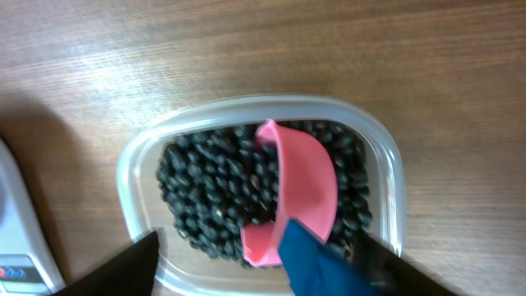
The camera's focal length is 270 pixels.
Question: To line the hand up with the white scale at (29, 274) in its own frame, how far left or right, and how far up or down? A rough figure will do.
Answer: Left 24 cm / down 17 cm.

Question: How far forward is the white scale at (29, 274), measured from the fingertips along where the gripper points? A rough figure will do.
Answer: Around 13 cm.

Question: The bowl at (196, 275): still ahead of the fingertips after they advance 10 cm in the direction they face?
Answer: No.

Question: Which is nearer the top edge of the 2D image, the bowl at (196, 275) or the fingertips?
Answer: The fingertips.

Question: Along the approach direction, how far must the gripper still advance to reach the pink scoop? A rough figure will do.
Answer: Around 4 cm.

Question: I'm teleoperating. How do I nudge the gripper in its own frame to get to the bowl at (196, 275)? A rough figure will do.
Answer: Left 4 cm / down 8 cm / forward 5 cm.

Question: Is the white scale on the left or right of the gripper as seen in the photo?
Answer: Left.

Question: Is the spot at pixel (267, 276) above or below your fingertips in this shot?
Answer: Below.

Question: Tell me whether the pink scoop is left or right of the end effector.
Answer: Right.

